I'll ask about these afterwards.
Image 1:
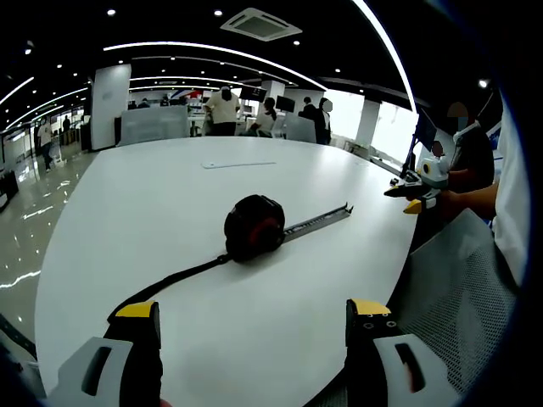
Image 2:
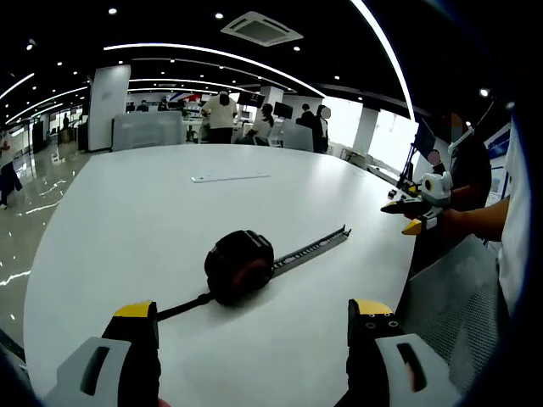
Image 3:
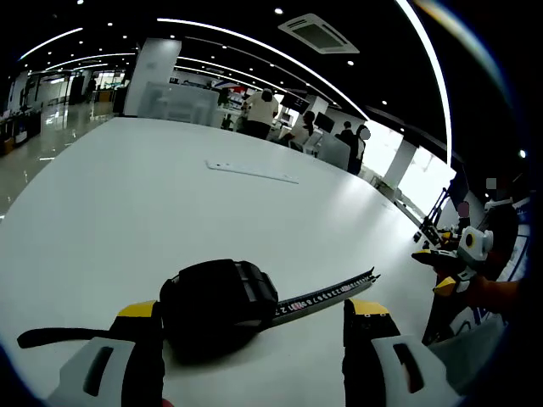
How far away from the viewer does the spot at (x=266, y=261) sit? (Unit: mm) The depth is 243 millimeters.
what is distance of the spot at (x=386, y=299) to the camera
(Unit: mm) I'd estimate 256 millimeters.
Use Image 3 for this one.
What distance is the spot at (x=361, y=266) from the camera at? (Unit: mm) Approximately 321 millimeters.
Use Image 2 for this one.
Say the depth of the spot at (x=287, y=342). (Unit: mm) 174 millimeters from the camera.
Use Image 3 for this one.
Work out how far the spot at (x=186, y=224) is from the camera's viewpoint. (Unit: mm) Close to 241 millimeters.
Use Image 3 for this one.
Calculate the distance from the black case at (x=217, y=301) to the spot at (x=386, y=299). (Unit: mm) 334 millimeters
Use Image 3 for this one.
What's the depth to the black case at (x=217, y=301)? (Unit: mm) That's 92 millimeters.
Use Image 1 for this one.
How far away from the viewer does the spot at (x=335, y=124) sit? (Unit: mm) About 5707 millimeters.
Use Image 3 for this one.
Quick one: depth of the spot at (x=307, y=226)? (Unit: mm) The depth is 364 millimeters.
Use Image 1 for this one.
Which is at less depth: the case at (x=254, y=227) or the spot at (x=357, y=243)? The case at (x=254, y=227), it seems.
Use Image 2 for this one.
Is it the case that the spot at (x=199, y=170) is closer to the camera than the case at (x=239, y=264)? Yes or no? No
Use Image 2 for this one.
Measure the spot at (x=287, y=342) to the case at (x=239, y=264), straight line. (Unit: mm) They're about 113 millimeters apart.
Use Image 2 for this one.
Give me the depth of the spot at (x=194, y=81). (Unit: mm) Estimated at 5200 millimeters.
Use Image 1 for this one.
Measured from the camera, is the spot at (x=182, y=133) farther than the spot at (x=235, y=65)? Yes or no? No
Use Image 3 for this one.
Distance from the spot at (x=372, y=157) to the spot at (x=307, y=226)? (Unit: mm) 6578 millimeters
